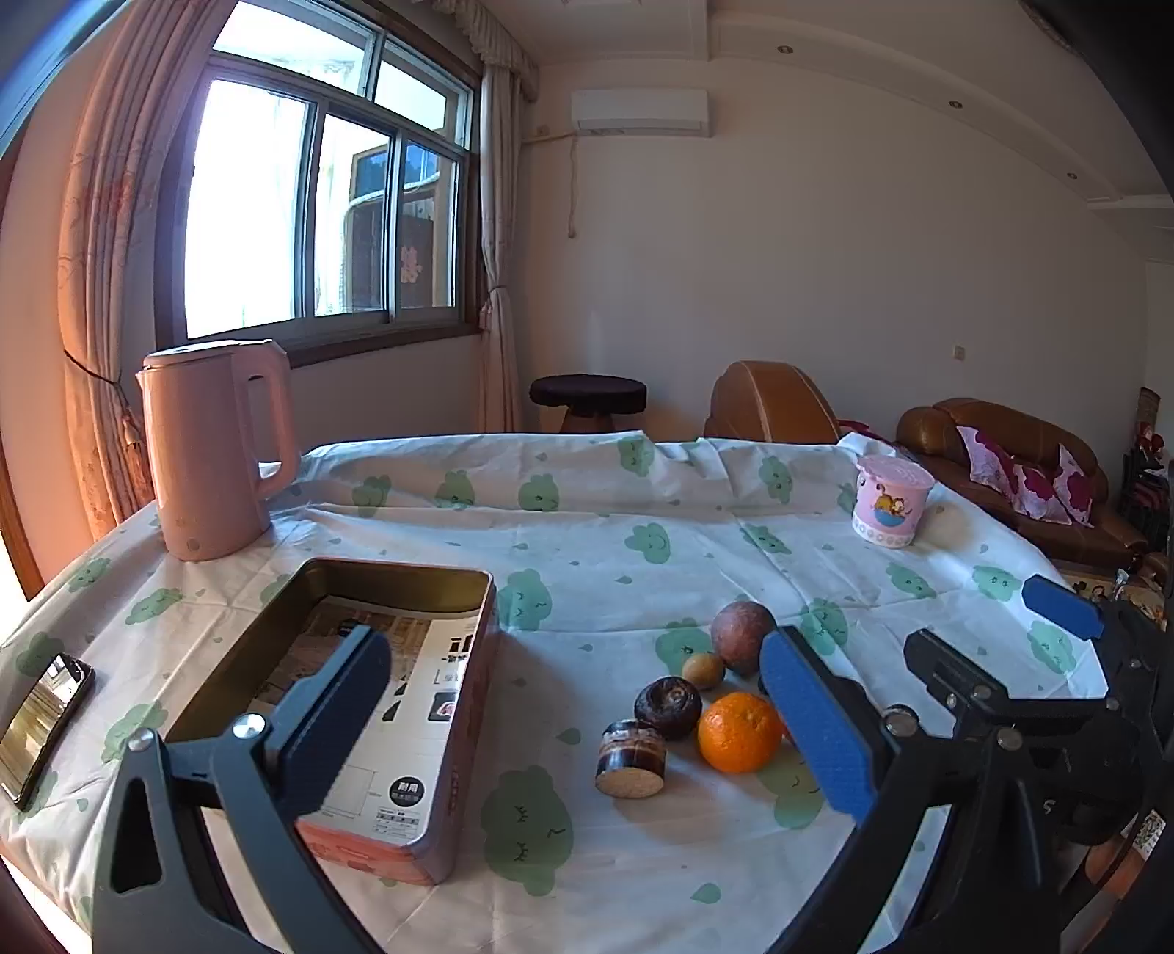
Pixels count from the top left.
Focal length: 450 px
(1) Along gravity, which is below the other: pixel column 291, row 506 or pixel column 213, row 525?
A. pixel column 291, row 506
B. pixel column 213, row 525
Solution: A. pixel column 291, row 506
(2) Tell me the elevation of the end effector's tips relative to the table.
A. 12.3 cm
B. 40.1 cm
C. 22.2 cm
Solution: A. 12.3 cm
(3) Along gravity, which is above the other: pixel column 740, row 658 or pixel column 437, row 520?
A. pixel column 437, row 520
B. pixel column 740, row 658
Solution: B. pixel column 740, row 658
